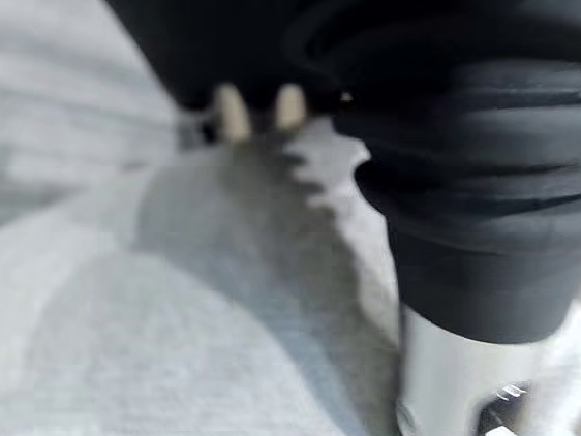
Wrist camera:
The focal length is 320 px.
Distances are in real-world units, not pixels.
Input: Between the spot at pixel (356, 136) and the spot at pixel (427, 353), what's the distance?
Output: 2.2 inches
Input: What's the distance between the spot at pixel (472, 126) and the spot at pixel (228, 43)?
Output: 5.6 inches
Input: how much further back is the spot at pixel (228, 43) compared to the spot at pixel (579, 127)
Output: 4.4 inches
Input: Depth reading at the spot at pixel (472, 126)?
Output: 2.1 inches
